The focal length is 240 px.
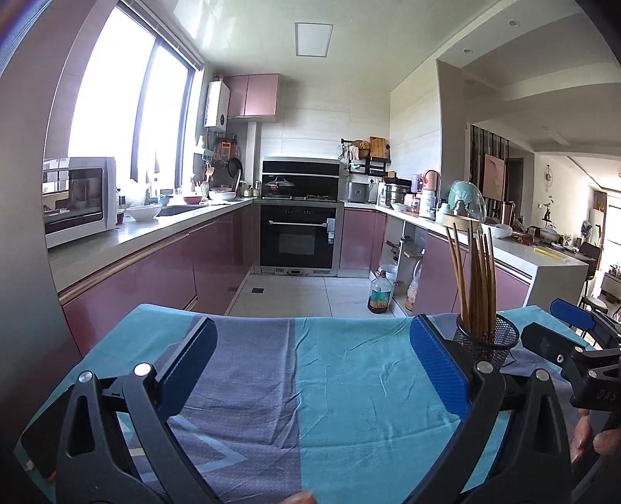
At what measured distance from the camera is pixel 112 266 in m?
0.446

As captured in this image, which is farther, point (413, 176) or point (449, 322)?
point (413, 176)

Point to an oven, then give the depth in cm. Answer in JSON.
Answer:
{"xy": [297, 236], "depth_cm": 239.7}

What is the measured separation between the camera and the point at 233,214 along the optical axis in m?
1.687

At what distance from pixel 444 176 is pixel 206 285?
1.839 m

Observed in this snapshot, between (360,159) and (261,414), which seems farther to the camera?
(360,159)

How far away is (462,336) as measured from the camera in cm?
25.1

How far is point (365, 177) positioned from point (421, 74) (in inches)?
55.69

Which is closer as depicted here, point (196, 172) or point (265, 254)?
point (196, 172)

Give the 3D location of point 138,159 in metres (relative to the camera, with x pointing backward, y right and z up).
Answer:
(-1.278, -1.252, 0.651)

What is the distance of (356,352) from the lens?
357mm

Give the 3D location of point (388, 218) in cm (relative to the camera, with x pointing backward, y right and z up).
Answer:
(-207.8, 67.3, 29.0)

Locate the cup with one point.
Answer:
[487, 339]

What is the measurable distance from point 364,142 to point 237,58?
1.730 m

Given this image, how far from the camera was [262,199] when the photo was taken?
7.442ft

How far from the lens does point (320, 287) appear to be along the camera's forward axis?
7.426 ft

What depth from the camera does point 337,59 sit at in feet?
5.841

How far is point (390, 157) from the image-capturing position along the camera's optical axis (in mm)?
2643

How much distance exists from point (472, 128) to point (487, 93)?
0.904 meters

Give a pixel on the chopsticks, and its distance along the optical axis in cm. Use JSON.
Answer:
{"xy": [476, 279], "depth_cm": 29.2}
